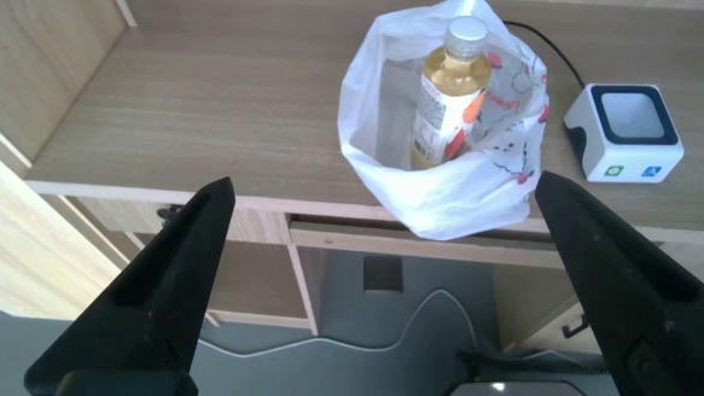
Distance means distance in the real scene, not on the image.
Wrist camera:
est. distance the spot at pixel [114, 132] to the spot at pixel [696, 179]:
74.4 centimeters
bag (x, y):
[442, 174]
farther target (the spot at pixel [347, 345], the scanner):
the spot at pixel [347, 345]
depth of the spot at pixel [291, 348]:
104.1 centimeters
